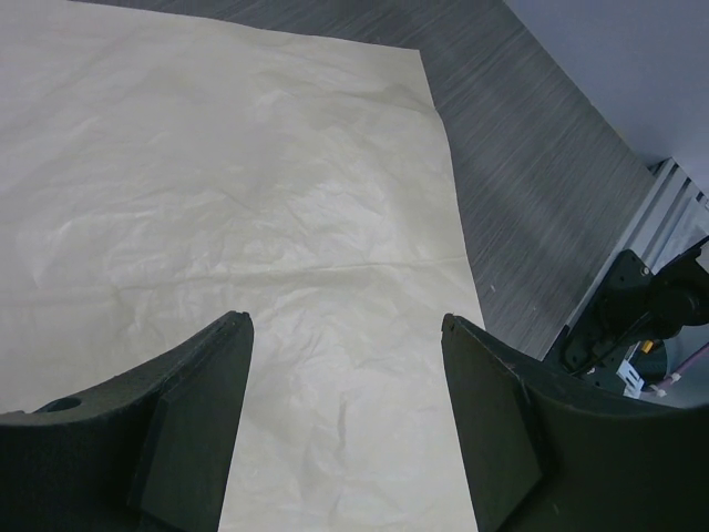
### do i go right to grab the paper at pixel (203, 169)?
No

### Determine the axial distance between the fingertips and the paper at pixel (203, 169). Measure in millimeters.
About 244 millimeters

